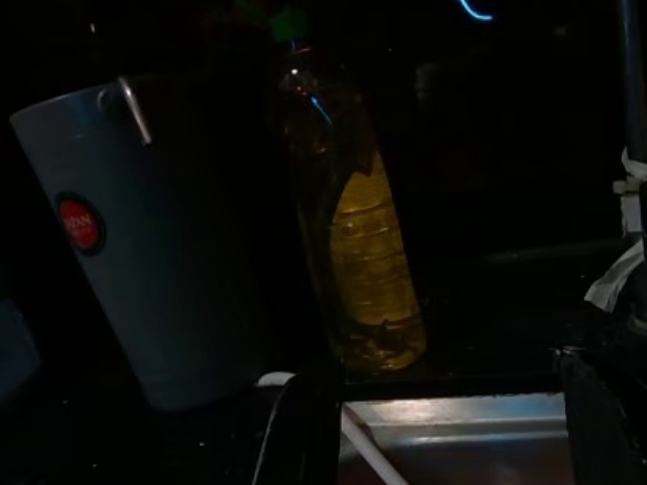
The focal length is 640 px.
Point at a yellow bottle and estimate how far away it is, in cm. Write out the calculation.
Pixel: (350, 229)
Opposite edges: (298, 13), (384, 369)
Size in pixels = √((384 − 298)² + (369 − 13)²) = 366 px
Actual size ≈ 25.3 cm
Distance = focal length × actual size ÷ size in pixels = 640 × 25.3 ÷ 366 = 44.2 cm
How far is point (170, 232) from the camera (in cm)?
43.4
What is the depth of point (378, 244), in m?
0.451
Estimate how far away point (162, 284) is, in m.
0.440
